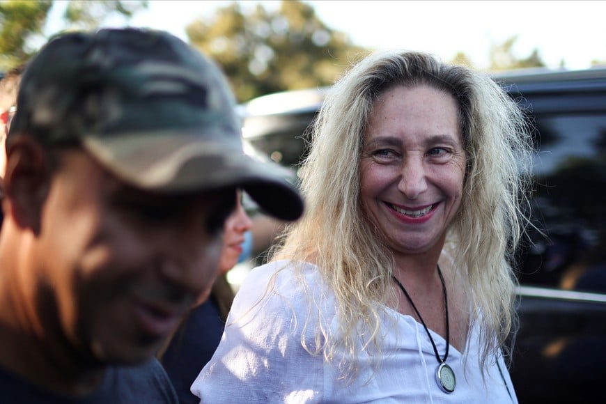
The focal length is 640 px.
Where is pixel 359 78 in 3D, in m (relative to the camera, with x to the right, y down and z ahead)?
(0.19, -0.42, 2.17)

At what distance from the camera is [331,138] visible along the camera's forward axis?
2158 millimetres

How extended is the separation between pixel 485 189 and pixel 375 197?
46 cm

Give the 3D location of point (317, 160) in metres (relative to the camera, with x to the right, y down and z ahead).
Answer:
(0.05, -0.14, 2.21)

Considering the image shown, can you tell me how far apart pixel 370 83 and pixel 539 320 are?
146 cm

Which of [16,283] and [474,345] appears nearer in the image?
[16,283]

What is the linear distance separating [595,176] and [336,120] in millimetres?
1379

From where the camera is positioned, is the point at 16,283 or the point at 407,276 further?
the point at 407,276

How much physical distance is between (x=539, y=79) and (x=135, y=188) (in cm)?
266

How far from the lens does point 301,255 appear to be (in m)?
2.12

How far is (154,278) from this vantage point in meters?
0.85

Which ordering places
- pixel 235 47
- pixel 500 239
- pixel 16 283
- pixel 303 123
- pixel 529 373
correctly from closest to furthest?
pixel 16 283 < pixel 500 239 < pixel 529 373 < pixel 303 123 < pixel 235 47

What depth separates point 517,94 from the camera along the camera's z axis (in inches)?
119

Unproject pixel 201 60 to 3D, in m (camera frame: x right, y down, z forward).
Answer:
(-0.14, -0.20, 0.90)

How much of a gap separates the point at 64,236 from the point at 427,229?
1486 mm

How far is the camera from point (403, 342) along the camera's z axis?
1949 mm

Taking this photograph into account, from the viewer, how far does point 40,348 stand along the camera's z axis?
36.9 inches

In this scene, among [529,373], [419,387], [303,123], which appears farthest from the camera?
[303,123]

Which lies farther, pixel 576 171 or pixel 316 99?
pixel 316 99

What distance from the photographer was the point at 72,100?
820 millimetres

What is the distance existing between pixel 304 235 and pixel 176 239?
4.34 ft

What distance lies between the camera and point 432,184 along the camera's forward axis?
2.12 meters

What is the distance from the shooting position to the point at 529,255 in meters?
2.98
